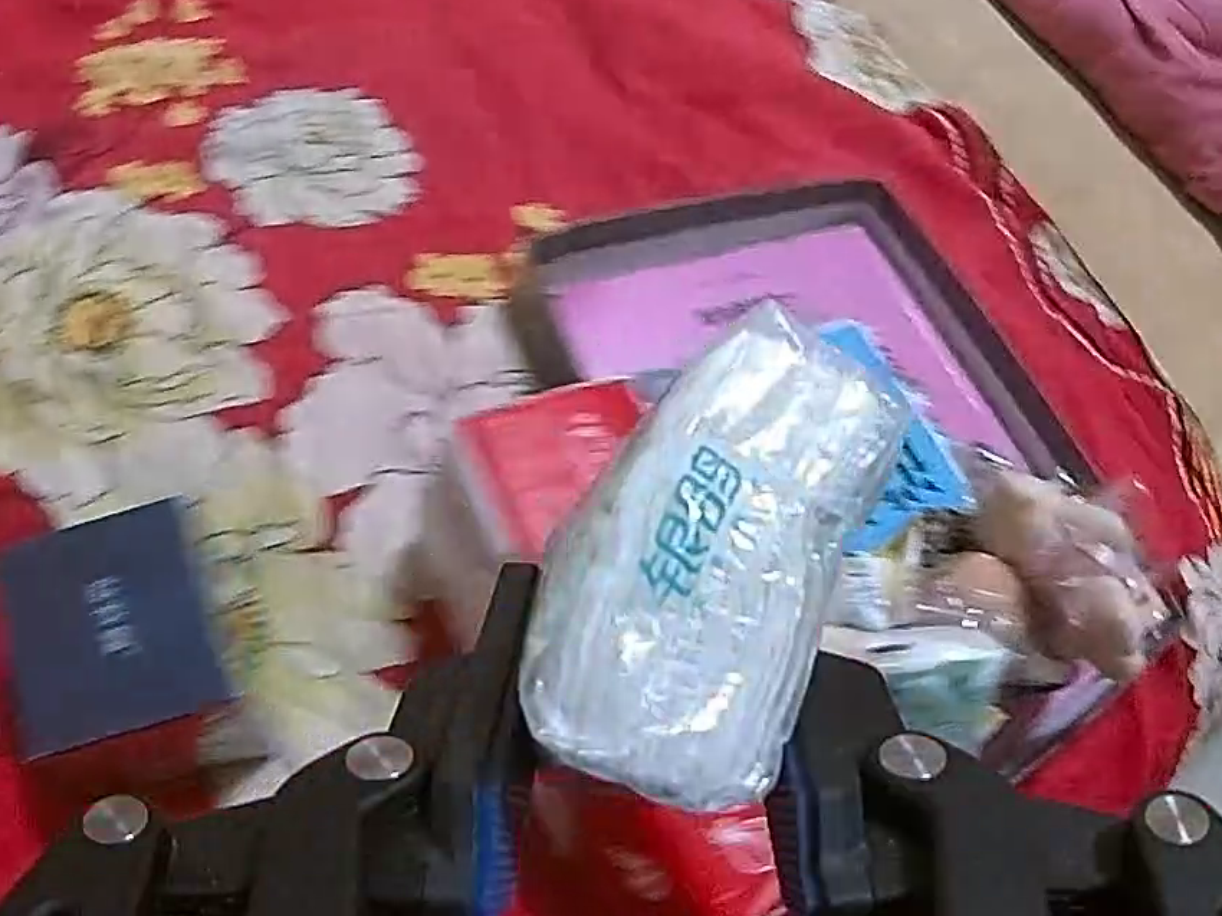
hey which is further back, the red floral blanket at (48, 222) or the plastic-wrapped tissue pack the red floral blanket
Any idea how wide the plastic-wrapped tissue pack is? No need to be exact. 3 centimetres
